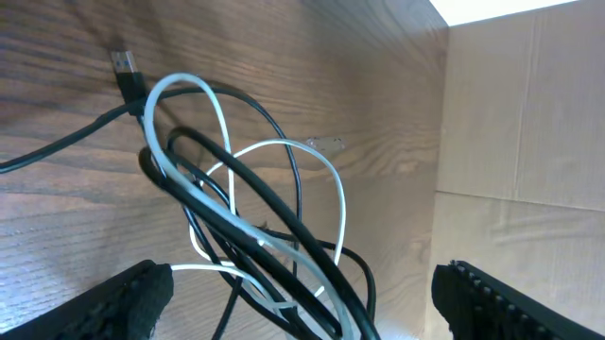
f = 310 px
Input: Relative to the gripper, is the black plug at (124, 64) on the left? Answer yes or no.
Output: Yes.
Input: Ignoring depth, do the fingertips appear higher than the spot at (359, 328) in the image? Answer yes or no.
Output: Yes.
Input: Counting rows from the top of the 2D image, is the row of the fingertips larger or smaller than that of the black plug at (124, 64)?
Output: The row number is larger for the fingertips.
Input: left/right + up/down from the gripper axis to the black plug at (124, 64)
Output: Shift 11.4cm left and 4.7cm up.
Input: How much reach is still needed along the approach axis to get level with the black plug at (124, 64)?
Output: Around 13.3cm forward.
